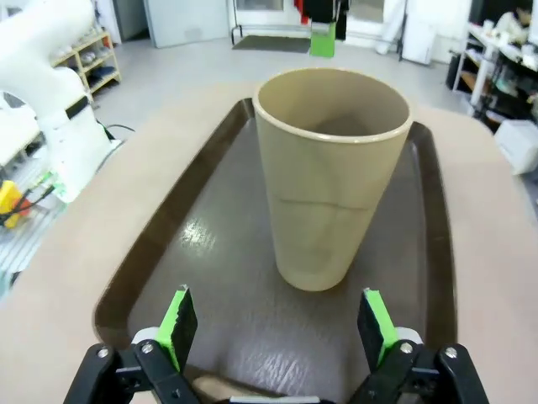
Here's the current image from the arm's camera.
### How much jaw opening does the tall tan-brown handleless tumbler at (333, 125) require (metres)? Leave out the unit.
0.073

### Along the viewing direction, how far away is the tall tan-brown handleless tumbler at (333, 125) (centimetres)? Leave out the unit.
20.1

